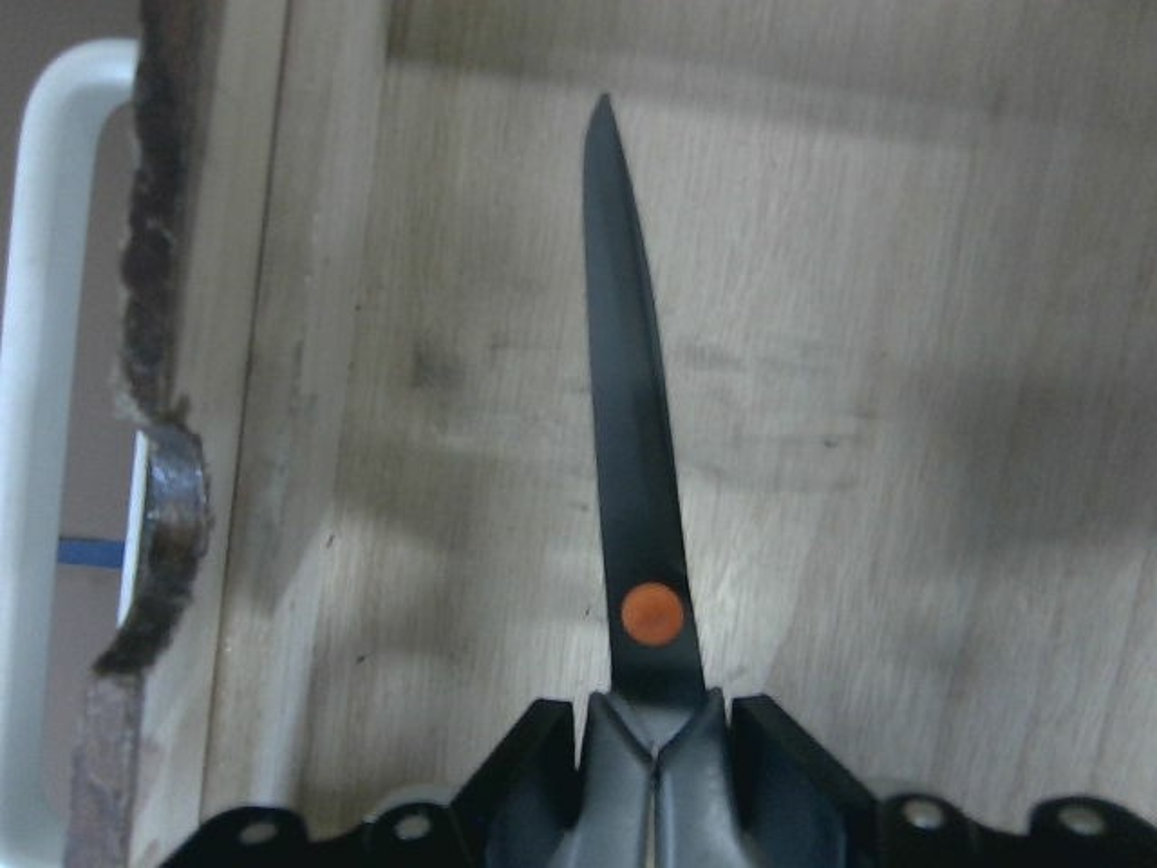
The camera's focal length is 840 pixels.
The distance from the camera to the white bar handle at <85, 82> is 15 centimetres.
